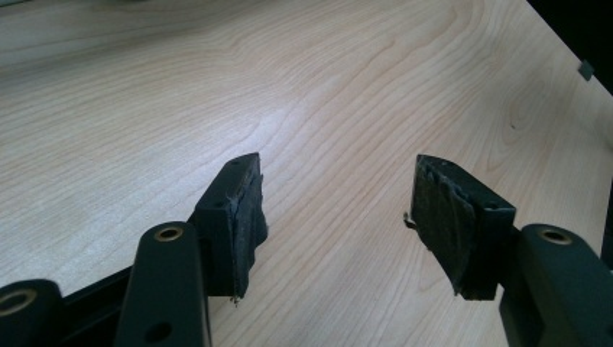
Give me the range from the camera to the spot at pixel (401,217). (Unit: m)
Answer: 0.191 m
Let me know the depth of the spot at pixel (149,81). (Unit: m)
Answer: 0.156 m
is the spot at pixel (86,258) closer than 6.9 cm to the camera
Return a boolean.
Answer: false
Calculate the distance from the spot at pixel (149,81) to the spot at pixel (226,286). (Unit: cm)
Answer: 12.3 cm
